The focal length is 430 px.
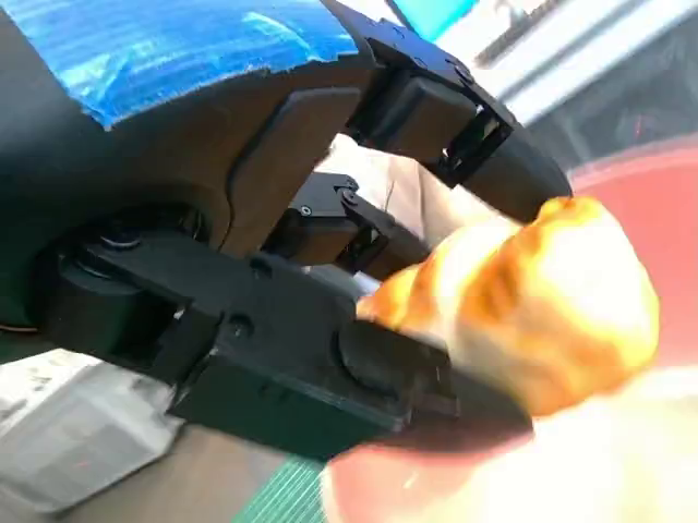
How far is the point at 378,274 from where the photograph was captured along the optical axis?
0.15 m

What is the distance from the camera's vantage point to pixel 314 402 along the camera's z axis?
65mm

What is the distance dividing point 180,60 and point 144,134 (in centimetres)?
1.1

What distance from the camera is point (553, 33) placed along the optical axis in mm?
815

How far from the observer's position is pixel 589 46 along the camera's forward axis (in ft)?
2.75

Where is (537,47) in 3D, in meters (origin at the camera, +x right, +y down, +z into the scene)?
(0.370, -0.424, 0.827)

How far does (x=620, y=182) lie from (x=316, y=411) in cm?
21.1

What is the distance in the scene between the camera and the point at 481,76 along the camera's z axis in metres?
0.87

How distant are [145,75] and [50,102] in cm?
1.1

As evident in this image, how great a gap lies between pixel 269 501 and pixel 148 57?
0.36m

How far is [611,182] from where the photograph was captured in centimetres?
21.2

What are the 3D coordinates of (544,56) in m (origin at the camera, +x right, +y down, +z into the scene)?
(0.388, -0.410, 0.833)

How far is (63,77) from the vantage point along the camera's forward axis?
0.05 m

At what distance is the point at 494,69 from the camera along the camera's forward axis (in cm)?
84.9

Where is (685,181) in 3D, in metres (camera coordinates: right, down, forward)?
(0.155, -0.038, 0.194)

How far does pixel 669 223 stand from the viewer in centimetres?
20.5
